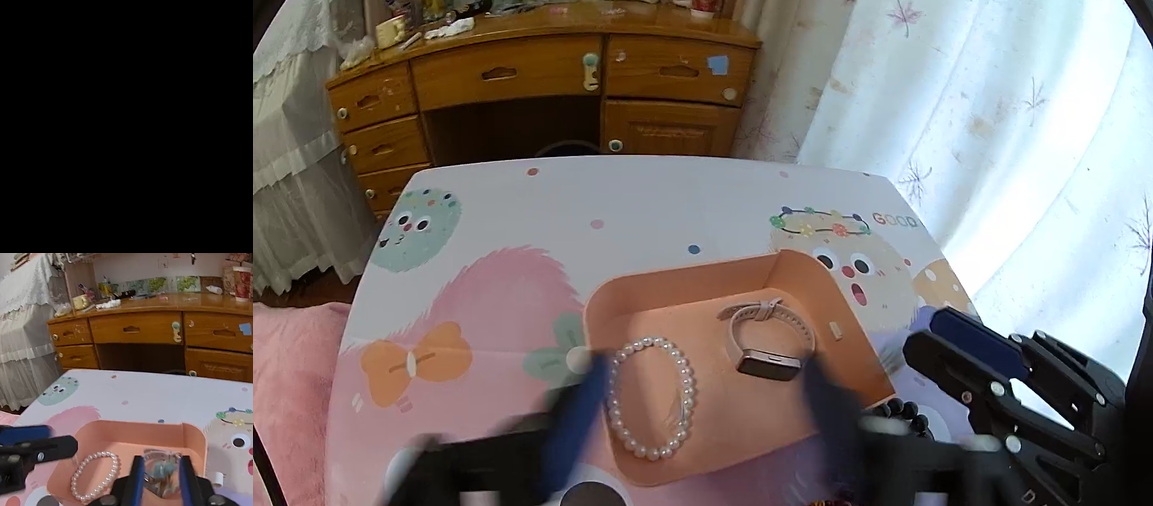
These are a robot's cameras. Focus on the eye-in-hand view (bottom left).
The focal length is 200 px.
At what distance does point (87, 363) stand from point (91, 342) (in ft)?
0.498

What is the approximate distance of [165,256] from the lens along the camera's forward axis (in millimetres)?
1136

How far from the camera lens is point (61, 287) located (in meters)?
1.278

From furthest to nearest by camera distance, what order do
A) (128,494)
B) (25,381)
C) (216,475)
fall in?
(25,381)
(216,475)
(128,494)

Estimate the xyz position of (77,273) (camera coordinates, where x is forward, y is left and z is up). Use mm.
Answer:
(1282, 382, 766)

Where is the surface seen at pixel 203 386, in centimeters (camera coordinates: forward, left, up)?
(37.6, -15.2, -1.2)

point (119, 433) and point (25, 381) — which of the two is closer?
point (119, 433)

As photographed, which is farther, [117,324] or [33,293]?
[33,293]

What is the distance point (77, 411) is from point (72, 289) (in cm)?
116.8

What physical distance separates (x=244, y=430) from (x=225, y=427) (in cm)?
3.2

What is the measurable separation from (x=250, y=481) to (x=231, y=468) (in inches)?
1.22

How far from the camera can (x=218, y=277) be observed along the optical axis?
3.390 ft

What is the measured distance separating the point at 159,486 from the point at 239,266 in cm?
117.0

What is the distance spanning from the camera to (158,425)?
9.84 inches

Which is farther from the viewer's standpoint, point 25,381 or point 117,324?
point 25,381

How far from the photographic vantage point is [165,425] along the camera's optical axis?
24.7cm

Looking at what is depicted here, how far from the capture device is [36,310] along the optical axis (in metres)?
1.197

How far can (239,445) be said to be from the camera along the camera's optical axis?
238mm

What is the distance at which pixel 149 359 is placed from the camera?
4.386 feet

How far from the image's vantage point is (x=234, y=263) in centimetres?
86.8

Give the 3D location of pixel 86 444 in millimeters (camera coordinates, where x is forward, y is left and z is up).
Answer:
(281, 61, -93)

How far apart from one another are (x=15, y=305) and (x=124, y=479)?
1.566 m

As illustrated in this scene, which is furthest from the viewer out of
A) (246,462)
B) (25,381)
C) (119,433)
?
(25,381)
